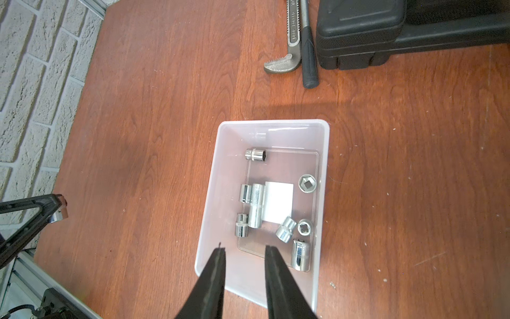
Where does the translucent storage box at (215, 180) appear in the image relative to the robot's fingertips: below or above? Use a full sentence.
In the image, the translucent storage box at (215, 180) is above the robot's fingertips.
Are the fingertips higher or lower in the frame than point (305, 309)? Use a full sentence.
The fingertips are higher in the frame.
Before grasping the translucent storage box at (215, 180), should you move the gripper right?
no
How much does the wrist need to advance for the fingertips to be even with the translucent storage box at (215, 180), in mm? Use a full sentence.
To be level with the translucent storage box at (215, 180), the gripper must still advance 96 mm.
